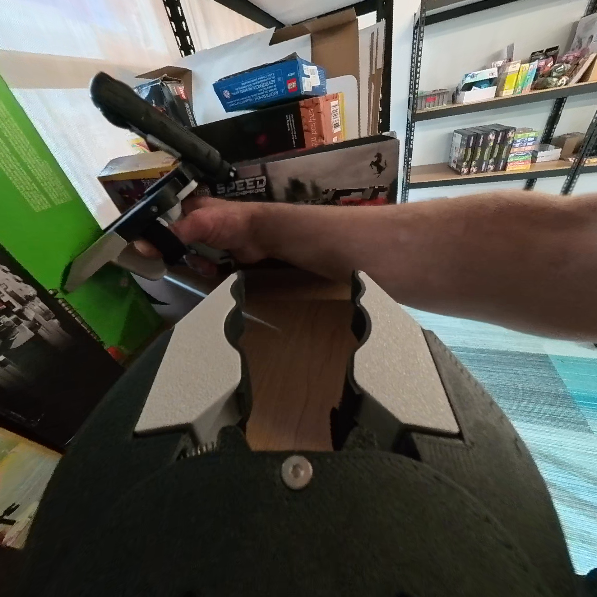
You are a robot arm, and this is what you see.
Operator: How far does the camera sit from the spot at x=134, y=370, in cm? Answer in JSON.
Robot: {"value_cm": 7.5}
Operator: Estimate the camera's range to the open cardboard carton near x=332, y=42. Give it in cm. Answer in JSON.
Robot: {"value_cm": 53.6}
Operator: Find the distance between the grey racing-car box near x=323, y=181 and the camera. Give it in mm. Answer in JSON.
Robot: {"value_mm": 283}
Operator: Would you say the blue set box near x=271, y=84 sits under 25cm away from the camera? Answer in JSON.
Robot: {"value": false}
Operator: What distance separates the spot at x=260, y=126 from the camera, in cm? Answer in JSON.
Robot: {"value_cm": 31.5}
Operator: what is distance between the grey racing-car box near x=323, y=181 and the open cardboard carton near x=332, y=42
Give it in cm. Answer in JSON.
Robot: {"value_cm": 48.9}
